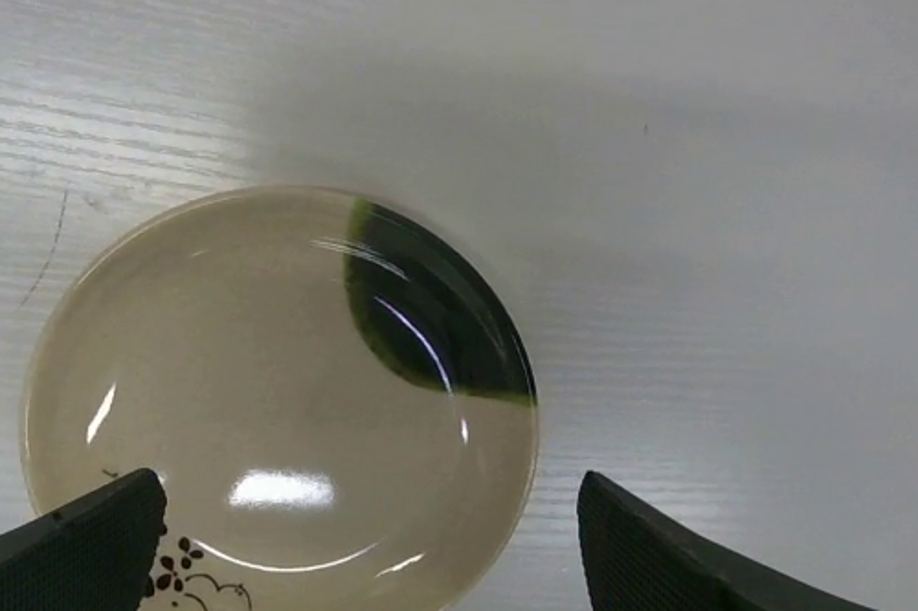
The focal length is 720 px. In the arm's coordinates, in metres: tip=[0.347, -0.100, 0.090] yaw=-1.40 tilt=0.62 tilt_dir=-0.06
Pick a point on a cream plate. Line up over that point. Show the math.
Cream plate: at (287, 349)
Spot straight below the gripper: (338, 390)
Error right in the image ≈ -0.014 m
Error up in the image ≈ 0.013 m
Image right, in the arm's axes = (cos(yaw), sin(yaw)) = (cos(-1.40), sin(-1.40)) = (0.170, -0.985)
Image up, in the arm's axes = (-sin(yaw), cos(yaw)) = (0.985, 0.170)
Move = error right × image right + error up × image up = -0.014 × (0.170, -0.985) + 0.013 × (0.985, 0.170) = (0.010, 0.016) m
Goal = tip + move = (0.347, -0.100) + (0.010, 0.016) = (0.357, -0.084) m
Length of the move = √(0.010² + 0.016²) = 0.019 m
Lined up to begin with (within 0.02 m)? 0.019 < 0.02, so yes
